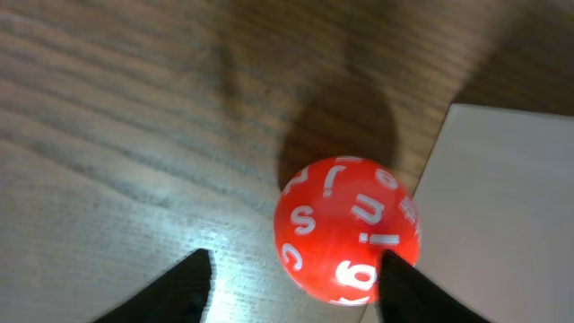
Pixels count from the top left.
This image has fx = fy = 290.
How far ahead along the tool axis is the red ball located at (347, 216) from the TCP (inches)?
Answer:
That'd be 0.5 inches.
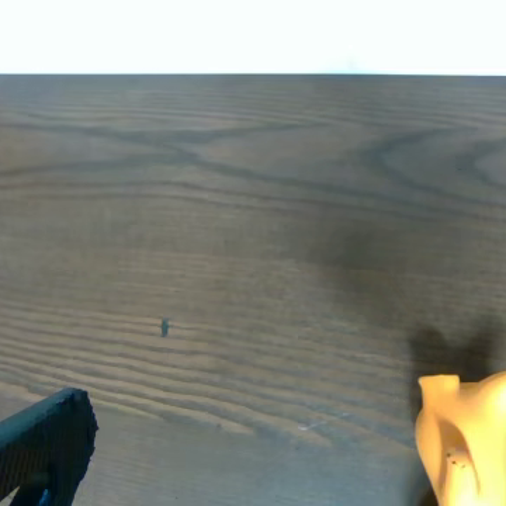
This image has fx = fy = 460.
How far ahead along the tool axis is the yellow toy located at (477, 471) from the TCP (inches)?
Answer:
That'd be 4.1 inches.
